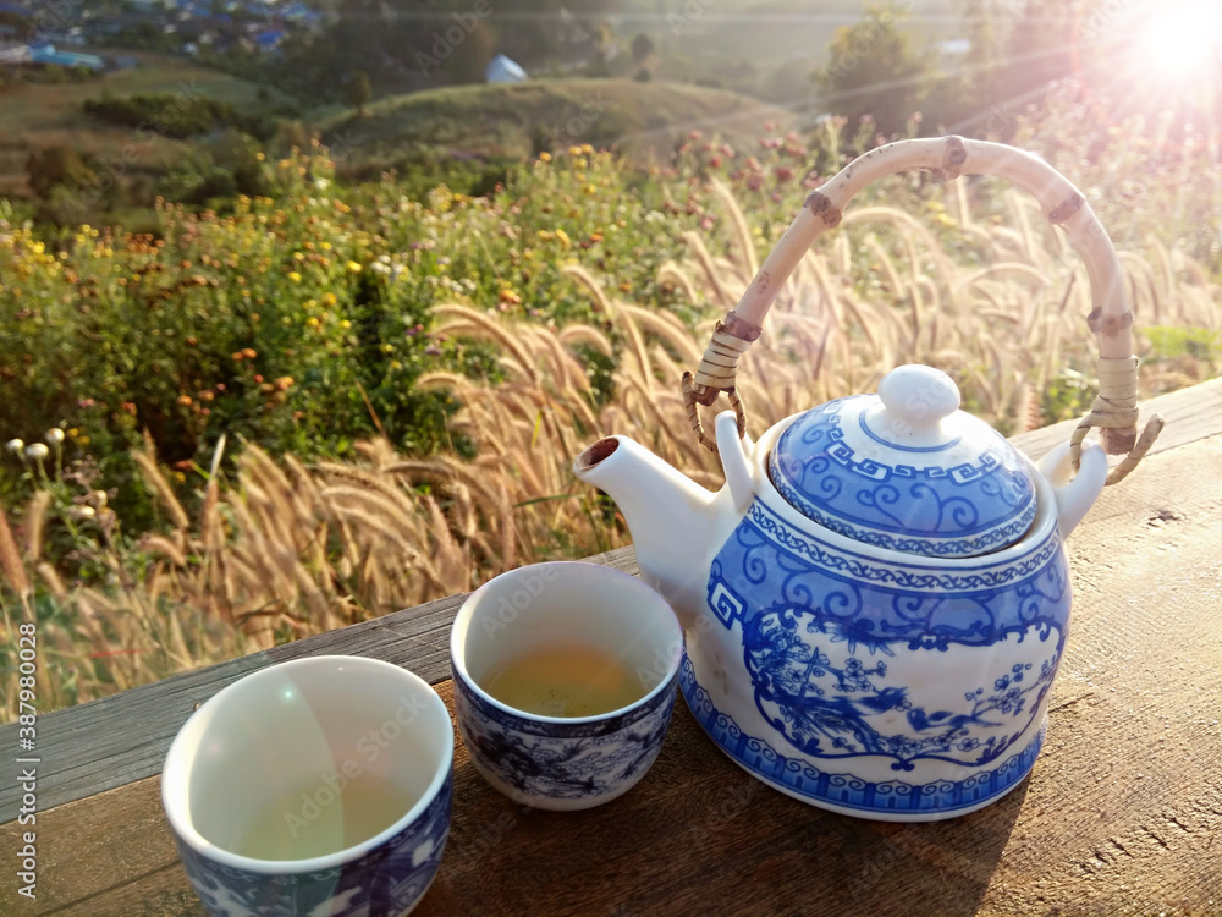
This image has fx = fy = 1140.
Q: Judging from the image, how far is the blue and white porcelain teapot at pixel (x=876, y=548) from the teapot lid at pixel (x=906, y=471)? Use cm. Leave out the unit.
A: 2.6
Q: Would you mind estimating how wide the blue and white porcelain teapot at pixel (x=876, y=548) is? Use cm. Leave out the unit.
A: 14.5
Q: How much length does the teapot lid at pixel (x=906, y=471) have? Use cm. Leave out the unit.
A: 7.5
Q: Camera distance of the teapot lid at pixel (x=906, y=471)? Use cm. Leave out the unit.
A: 32.4
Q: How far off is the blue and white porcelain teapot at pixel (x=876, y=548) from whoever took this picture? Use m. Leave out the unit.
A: 0.312
